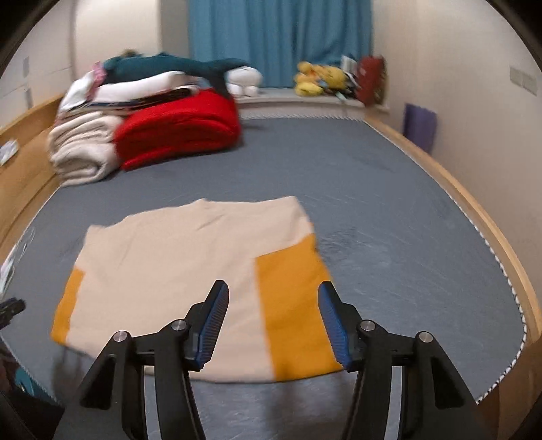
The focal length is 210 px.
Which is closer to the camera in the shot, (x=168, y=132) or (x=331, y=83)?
(x=168, y=132)

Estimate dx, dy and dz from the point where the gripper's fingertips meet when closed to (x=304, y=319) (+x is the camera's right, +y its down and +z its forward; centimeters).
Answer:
(4.9, 10.4, 17.3)

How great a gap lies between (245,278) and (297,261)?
0.101 m

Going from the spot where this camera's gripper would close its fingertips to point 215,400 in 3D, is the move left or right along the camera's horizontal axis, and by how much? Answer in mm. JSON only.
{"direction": "left", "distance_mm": 80}

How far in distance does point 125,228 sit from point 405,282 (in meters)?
0.672

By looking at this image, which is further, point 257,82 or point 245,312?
point 257,82

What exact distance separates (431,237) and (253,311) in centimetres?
45.7

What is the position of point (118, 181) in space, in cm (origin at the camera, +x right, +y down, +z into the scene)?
(-67.3, -20.9, 71.6)

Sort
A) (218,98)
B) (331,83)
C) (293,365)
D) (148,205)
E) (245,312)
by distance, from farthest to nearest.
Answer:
(331,83), (218,98), (148,205), (245,312), (293,365)

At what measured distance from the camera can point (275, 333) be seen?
0.289 metres

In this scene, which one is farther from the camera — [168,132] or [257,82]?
[257,82]

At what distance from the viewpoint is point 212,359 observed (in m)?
0.257

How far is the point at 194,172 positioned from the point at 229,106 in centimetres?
35.2

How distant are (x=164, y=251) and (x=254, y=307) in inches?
9.39

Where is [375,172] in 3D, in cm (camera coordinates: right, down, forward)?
(36.3, -20.1, 65.0)

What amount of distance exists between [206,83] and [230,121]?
12.95 inches

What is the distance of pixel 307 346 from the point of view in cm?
27.1

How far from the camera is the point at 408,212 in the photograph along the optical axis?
19.32 inches

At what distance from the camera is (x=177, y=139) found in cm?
71.9

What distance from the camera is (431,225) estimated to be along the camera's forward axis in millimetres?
445

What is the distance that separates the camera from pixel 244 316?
0.314 meters

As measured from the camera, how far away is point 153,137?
689 millimetres

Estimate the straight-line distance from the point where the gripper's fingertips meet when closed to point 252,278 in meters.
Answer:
0.248

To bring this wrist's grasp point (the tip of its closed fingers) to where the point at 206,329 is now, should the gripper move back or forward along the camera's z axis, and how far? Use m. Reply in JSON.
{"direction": "back", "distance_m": 0.049}

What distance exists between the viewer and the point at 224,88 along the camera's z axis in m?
0.769

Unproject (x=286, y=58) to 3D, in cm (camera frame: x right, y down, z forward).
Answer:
(12.8, -145.7, 132.8)

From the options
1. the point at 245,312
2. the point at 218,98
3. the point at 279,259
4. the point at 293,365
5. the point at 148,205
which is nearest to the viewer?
the point at 293,365
